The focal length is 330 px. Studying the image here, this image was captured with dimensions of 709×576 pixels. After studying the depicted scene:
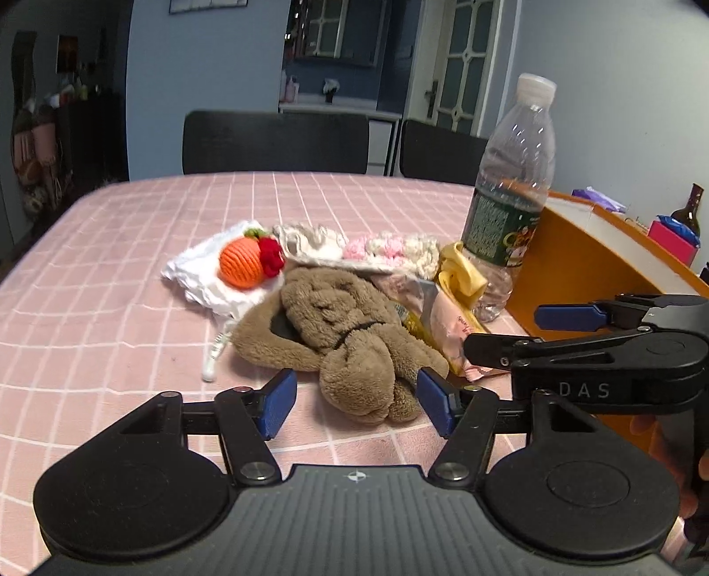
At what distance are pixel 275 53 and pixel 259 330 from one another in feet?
6.144

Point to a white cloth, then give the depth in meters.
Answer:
[195, 270], 0.256 meters

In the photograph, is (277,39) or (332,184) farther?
(277,39)

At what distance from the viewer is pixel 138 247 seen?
1.097ft

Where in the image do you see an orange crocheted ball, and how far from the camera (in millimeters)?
(242,262), 253 millimeters

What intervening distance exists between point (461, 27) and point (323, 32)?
1064 mm

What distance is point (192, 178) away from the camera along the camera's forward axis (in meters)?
0.553

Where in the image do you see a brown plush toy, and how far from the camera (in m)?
(346, 328), 0.209 m

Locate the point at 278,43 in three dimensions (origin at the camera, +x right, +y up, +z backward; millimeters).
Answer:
(-437, 1405, -1391)

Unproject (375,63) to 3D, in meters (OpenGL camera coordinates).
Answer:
(0.140, 1.785, -2.066)

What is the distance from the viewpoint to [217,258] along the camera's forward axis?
27.4 centimetres

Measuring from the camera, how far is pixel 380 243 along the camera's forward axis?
30.6 cm

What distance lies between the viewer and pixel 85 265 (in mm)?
290

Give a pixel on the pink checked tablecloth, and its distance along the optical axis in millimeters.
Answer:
[111,275], 283 millimeters

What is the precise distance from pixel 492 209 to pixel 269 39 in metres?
1.848

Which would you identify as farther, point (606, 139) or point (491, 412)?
point (606, 139)

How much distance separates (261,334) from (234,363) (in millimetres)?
38

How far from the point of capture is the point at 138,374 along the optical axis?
0.197 meters

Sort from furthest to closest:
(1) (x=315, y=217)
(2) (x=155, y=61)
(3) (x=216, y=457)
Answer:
(2) (x=155, y=61) → (1) (x=315, y=217) → (3) (x=216, y=457)

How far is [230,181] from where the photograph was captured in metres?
0.547

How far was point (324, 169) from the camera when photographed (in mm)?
685
